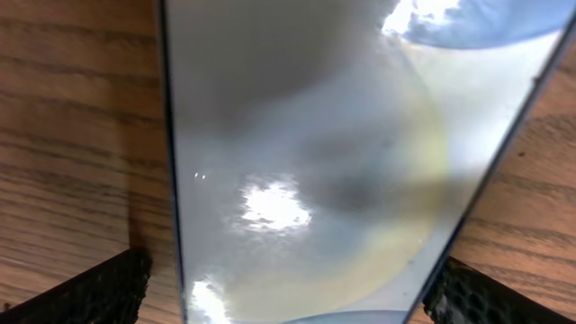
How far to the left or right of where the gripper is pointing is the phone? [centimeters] 1.4 centimetres right.
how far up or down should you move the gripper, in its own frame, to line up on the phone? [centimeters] 5.6 centimetres up.
